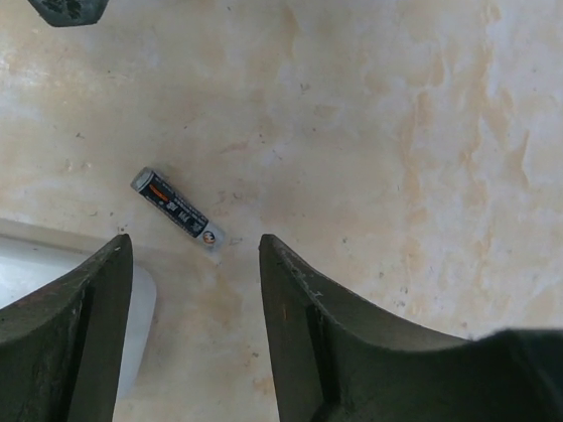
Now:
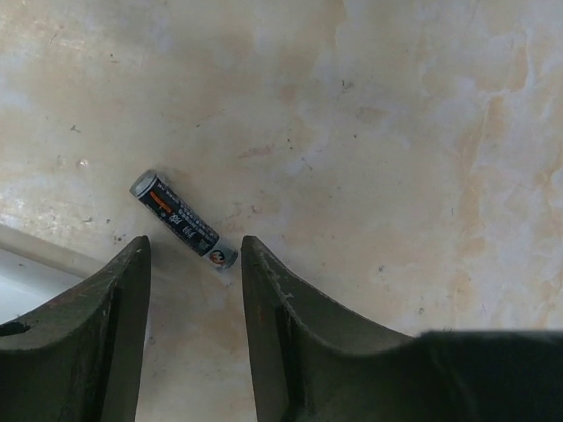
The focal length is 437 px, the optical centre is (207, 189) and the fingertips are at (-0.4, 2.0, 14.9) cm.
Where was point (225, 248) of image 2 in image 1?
[215, 229]
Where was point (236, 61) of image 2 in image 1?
[213, 72]
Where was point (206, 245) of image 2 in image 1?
[199, 227]
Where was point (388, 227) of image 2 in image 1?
[348, 204]
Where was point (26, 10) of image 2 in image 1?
[35, 37]
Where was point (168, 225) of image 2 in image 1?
[165, 212]
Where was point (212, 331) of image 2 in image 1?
[206, 307]
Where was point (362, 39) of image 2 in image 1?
[313, 50]
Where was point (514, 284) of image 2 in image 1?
[453, 246]
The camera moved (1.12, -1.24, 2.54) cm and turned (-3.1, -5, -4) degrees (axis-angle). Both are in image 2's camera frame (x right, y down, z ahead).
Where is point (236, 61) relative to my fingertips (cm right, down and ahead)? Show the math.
Same point in image 1: (213, 72)
Lens distortion: small
Without the rotation = (213, 72) rotated by (3.1, 5, 4) degrees = (261, 48)
Parallax in x = 261 - 236 = 25 px
Pixels from centre = 261 - 207 = 54 px
Depth = (focal length * move right - pixels from centre * move ahead) / parallax = (437 * 1.12 - 54 * 2.54) / 25 = (489.44 - 137.16) / 25 = 352.28 / 25 = 14.1 cm
Right of the camera = (x - centre x) * depth / focal length = (236 - 207) * 14.1 / 437 = 0.9 cm
Down from the camera = (y - centre y) * depth / focal length = (61 - 189) * 14.1 / 437 = -4.1 cm
From the fingertips = (right, down, depth) - fingertips = (0.9, -4.1, 14.1) - (-0.4, 2.0, 14.9) = (1.3, -6.1, -0.8) cm
Is that point where the fingertips would close? no
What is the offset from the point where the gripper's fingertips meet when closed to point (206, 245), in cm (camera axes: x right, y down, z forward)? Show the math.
Same point in image 1: (199, 227)
Lens distortion: small
Without the rotation = (199, 227) rotated by (3.1, 5, 4) degrees = (235, 204)
Parallax in y = 204 - 245 = -41 px
Pixels from centre = 204 - 189 = 15 px
Depth = (focal length * move down - pixels from centre * move ahead) / parallax = (437 * (-1.24) - 15 * 2.54) / (-41) = (-541.88 - 38.1) / (-41) = -579.98 / (-41) = 14.1 cm
Right of the camera = (x - centre x) * depth / focal length = (206 - 207) * 14.1 / 437 = 0.0 cm
Down from the camera = (y - centre y) * depth / focal length = (245 - 189) * 14.1 / 437 = 1.8 cm
From the fingertips = (right, down, depth) - fingertips = (0.0, 1.8, 14.1) - (-0.4, 2.0, 14.9) = (0.4, -0.2, -0.8) cm
Is that point where the fingertips would close? yes
